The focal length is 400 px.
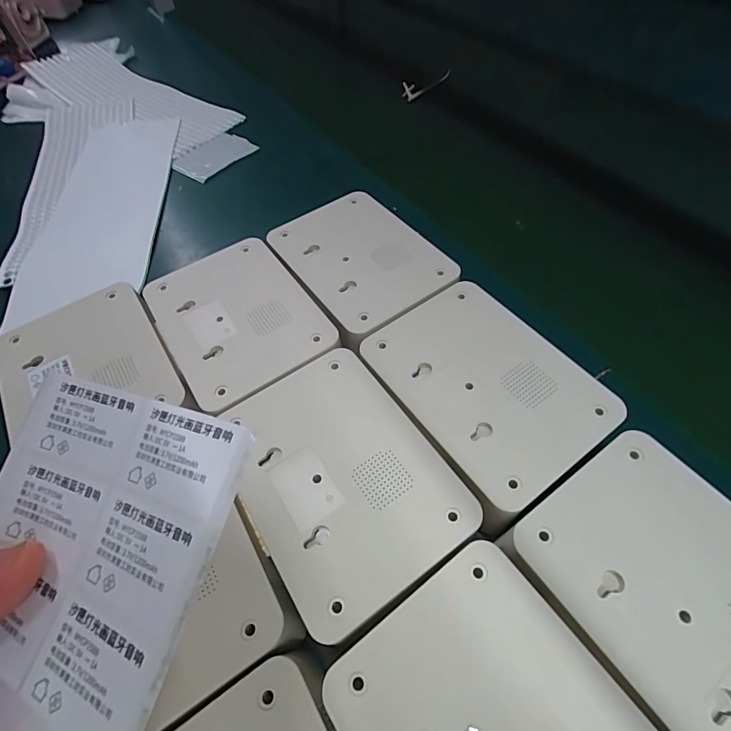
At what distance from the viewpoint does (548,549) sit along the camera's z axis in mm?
197

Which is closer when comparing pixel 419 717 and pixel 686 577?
pixel 419 717

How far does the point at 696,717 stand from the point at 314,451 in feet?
0.650

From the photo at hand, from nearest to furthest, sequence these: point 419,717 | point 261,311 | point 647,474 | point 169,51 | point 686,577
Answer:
1. point 419,717
2. point 686,577
3. point 647,474
4. point 261,311
5. point 169,51

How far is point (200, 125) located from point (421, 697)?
64.8 cm

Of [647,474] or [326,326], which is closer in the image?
[647,474]

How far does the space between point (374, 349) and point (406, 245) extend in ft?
0.336

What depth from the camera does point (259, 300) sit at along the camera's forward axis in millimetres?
297

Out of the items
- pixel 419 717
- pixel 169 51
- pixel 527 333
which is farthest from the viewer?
pixel 169 51

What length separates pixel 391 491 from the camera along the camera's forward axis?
21.9cm

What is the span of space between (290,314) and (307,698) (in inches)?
8.46

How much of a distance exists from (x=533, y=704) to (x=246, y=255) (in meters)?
0.326

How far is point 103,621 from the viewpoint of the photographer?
0.380ft

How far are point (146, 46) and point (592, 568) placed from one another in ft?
4.204

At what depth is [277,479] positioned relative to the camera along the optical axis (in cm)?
22.4

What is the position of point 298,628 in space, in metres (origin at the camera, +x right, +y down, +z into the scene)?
(-0.031, 0.122, 0.187)

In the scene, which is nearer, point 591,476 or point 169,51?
point 591,476

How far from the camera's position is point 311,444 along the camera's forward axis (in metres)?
0.235

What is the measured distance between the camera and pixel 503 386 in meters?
0.246

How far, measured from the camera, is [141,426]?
0.444 ft

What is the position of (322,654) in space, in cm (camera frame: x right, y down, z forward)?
(-1.9, 13.0, 18.0)

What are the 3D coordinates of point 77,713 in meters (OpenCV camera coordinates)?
(-0.077, 0.093, 0.107)

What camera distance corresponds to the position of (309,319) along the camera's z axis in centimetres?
28.4
